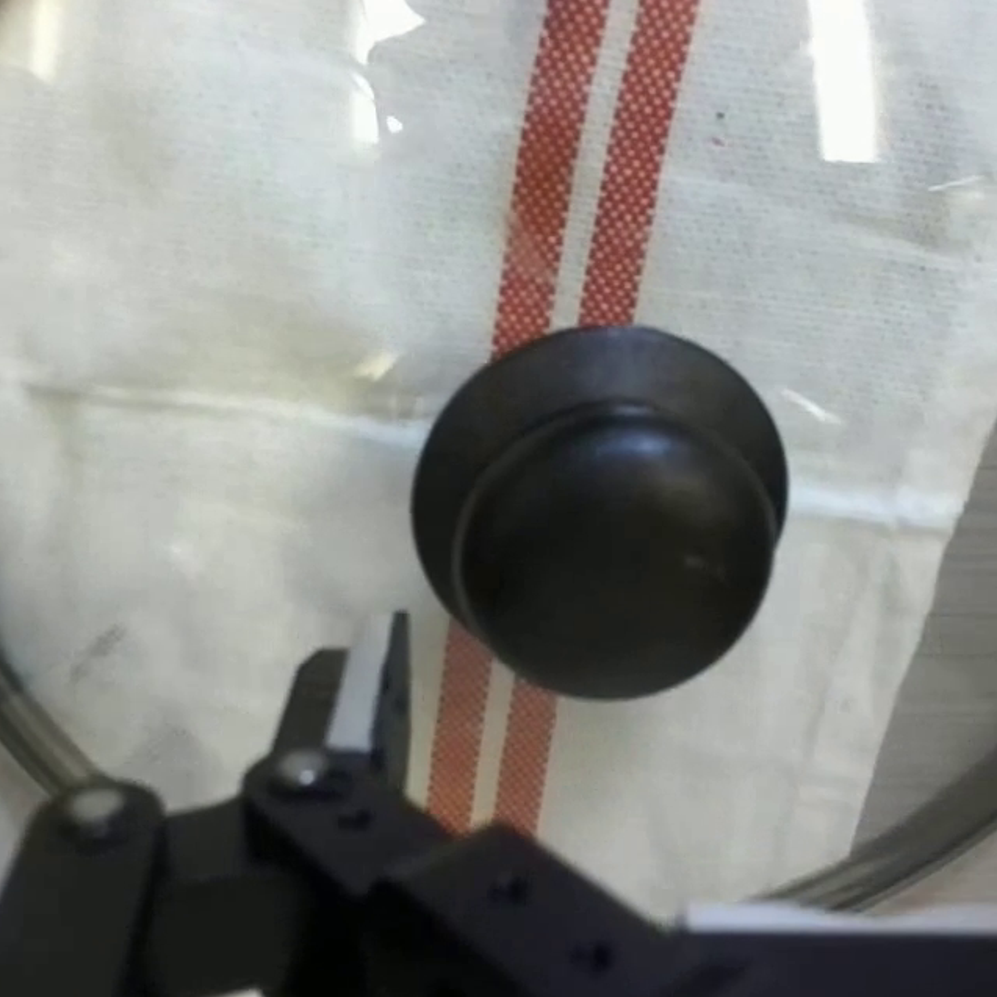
[request] The black knob and the lid: which of them is farther from the lens?
[reply] the lid
[request] the black knob how wide
[reply] 5.5cm
[request] Next, the distance between the lid near (x=259, y=187) and the black knob near (x=600, y=468).
[reply] 7.9cm
